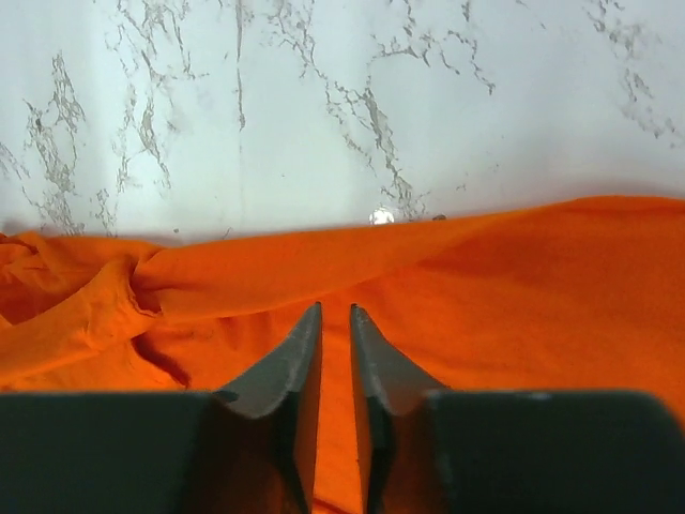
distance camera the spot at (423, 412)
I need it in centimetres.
Depth: 3.8 cm.
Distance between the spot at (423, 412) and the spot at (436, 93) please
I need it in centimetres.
Straight line: 17.0 cm.
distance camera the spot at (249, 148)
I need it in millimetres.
The depth is 227 mm.
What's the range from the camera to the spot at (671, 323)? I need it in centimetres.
The camera is 15.8 cm from the spot at (671, 323).
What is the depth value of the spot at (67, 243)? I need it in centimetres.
The depth is 29.5 cm.
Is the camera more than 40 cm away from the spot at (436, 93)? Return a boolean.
False
